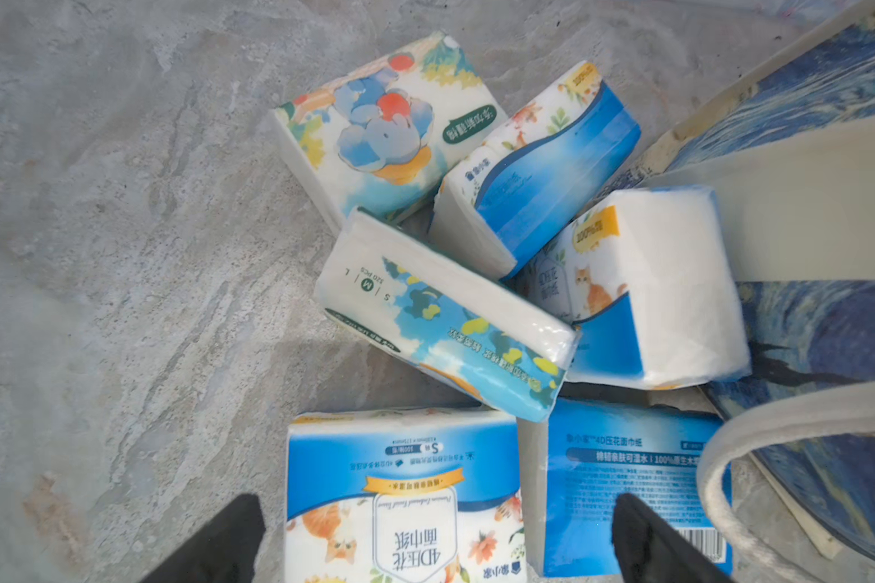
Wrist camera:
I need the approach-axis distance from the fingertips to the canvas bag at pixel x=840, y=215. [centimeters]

9.7

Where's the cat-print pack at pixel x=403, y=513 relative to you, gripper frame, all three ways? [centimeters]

left: 1.9, down: 9.8 and forward: 6.6

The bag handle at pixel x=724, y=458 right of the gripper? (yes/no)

yes

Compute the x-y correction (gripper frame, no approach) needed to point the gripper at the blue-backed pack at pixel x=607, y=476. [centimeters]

right: 10.1 and down: 10.4

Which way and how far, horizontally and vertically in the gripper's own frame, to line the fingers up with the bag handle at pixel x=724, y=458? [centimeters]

right: 13.9 and down: 6.1

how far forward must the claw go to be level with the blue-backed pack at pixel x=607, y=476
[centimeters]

9.2

